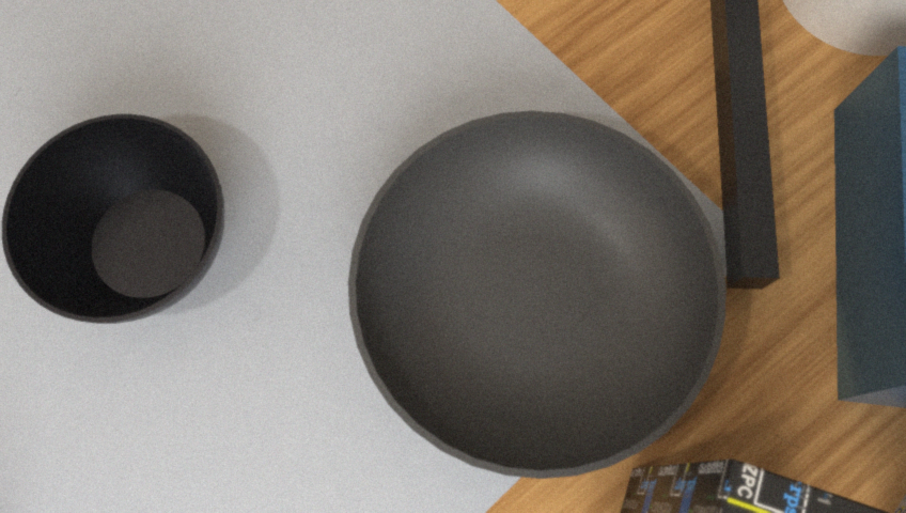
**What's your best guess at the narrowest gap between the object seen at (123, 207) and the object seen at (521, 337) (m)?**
0.053 m.

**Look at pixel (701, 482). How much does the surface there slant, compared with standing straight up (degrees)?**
0 deg.

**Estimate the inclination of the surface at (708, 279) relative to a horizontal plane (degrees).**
72 deg.

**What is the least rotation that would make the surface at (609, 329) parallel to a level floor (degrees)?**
0 deg.

